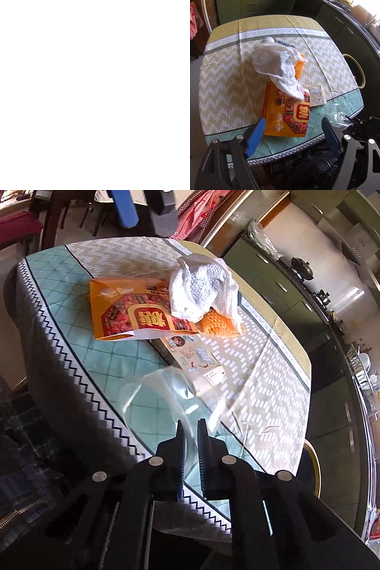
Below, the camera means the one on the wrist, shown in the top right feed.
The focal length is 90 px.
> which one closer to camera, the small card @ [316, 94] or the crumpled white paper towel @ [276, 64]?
The crumpled white paper towel.
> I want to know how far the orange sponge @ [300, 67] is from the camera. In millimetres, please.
About 250 millimetres.
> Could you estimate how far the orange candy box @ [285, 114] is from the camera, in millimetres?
About 197 millimetres.
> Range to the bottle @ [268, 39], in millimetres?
About 215 millimetres.
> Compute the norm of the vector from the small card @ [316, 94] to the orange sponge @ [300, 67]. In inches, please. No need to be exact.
About 3 inches.
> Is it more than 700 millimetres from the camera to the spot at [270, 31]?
No.
